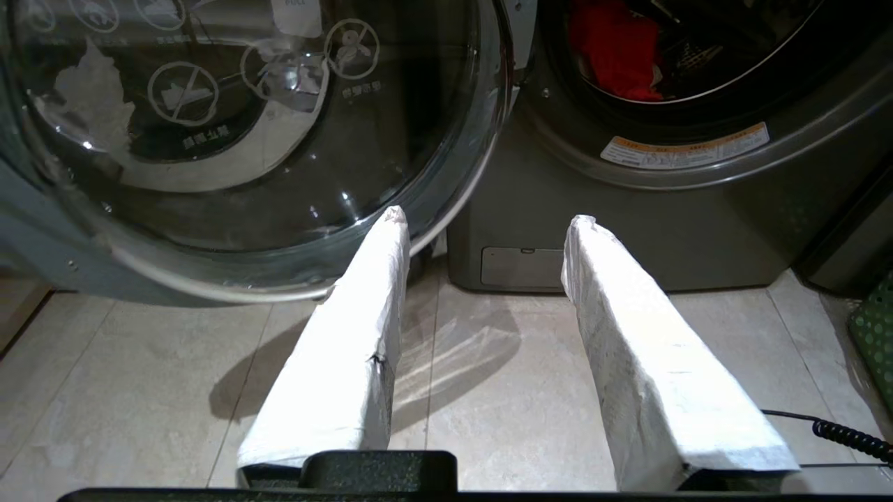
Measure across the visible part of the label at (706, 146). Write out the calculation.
True span ≈ 24.7 cm
Endpoints: (601, 156), (769, 141)
Apparent span = √((769 - 601)² + (156 - 141)²) = 169 px
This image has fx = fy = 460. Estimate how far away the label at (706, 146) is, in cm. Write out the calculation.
Depth = focal length × true span / apparent span = 460 × 24.7 / 169 = 67.2 cm
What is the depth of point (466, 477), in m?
0.719
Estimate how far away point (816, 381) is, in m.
0.801
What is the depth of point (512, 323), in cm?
90.4
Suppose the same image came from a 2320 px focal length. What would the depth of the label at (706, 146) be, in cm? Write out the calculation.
Depth = focal length × true span / apparent span = 2320 × 24.7 / 169 = 339.1 cm
